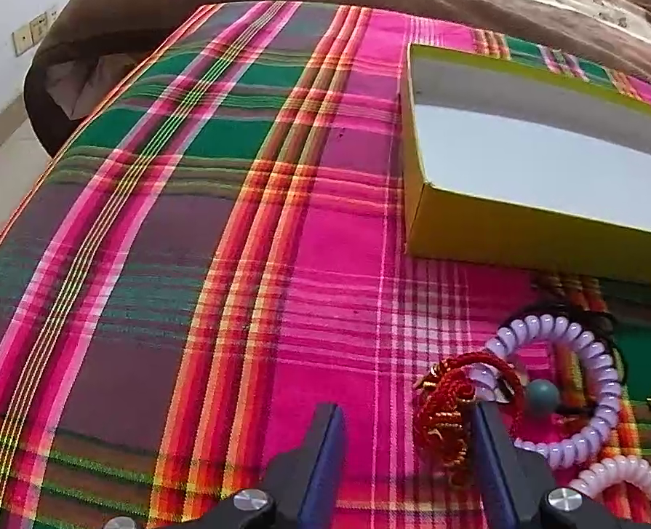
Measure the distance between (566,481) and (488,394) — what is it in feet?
0.131

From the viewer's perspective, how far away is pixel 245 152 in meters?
0.212

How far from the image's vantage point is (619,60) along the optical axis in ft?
1.982

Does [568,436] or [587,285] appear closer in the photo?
[568,436]

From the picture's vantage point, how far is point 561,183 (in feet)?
0.691

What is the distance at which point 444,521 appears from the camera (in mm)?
107

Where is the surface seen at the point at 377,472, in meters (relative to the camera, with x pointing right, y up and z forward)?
(0.013, -0.059, 0.117)

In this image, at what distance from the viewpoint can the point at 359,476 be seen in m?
0.116

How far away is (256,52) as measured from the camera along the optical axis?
0.978 feet

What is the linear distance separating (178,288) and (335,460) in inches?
3.47

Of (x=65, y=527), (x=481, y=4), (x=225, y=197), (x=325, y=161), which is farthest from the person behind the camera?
(x=481, y=4)

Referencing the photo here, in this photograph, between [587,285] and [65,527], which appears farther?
[587,285]

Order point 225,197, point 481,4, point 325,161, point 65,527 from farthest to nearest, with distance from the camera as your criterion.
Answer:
point 481,4 > point 325,161 > point 225,197 > point 65,527

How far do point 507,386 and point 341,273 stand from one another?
7.1 centimetres

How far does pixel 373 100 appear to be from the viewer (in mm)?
255

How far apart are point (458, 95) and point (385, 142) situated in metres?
0.075

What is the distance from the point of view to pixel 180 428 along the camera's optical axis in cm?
12.3

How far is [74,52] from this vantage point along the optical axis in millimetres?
638

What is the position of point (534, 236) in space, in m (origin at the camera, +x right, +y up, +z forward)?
(0.077, 0.011, 0.153)

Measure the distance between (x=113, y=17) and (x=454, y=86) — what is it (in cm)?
64.3

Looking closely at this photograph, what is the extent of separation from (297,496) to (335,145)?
0.572 feet

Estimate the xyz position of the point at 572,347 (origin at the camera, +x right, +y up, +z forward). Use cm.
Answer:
(8.3, -2.8, 13.3)

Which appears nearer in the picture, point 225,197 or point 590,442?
point 590,442
